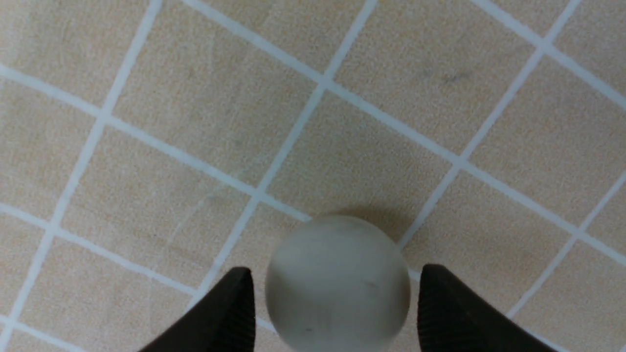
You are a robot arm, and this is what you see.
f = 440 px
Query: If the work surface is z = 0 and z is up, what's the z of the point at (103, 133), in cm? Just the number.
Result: 0.0
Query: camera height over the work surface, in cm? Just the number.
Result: 12.7
